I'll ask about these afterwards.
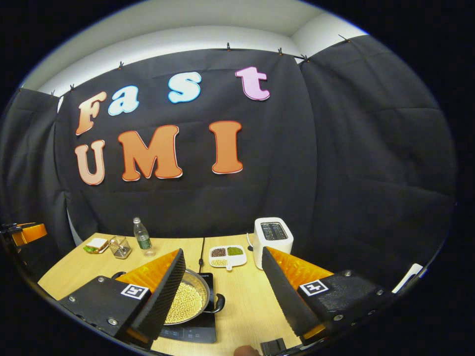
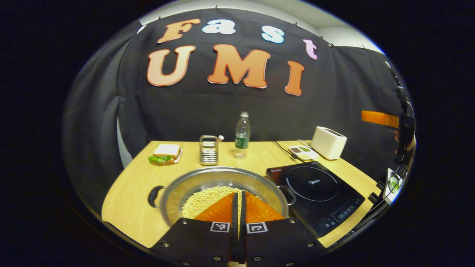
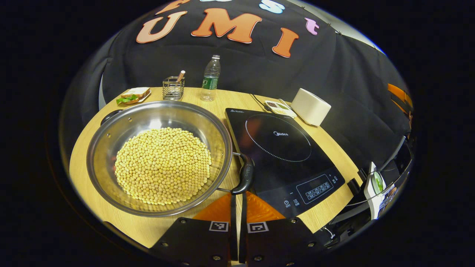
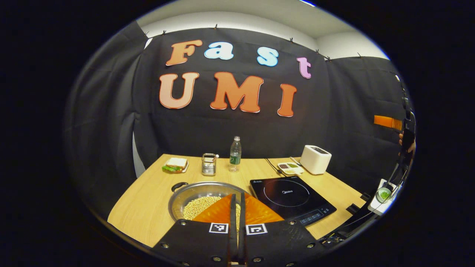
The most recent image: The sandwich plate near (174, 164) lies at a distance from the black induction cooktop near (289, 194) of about 0.59 m.
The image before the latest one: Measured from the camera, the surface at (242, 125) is 0.30 m away.
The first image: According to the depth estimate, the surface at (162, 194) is 0.78 m from the camera.
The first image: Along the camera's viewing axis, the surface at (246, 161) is 0.83 m out.
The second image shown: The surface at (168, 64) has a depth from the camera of 0.50 m.
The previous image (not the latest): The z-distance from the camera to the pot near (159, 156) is 0.20 m.
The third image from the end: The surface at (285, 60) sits 0.61 m from the camera.
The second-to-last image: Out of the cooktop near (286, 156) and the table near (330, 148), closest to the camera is the cooktop.
